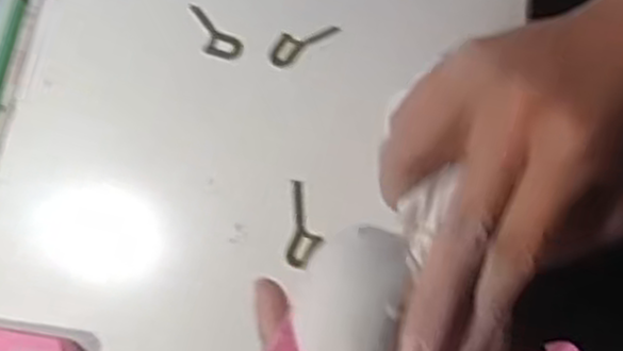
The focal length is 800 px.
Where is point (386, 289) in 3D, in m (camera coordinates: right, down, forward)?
(0.025, 0.038, 0.268)

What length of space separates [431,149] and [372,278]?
0.048 meters

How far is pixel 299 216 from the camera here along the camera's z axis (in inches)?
15.16

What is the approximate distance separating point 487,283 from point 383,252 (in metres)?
0.036

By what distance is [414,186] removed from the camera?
0.284 metres

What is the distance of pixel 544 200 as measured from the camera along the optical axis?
25.9 cm

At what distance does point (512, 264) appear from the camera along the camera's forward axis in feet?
0.871

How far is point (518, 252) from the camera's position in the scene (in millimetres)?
265

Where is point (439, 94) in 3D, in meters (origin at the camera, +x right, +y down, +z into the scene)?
(0.045, -0.028, 0.276)

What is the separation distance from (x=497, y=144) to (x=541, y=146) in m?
0.014

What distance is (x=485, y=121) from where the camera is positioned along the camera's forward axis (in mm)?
261

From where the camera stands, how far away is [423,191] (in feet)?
0.933

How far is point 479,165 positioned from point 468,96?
0.083ft

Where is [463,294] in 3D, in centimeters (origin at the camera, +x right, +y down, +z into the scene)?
(5.1, 4.0, 26.8)

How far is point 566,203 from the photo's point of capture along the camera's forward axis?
25.9cm

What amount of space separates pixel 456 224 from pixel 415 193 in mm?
27

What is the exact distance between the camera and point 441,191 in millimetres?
281

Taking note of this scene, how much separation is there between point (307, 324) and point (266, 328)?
0.130ft
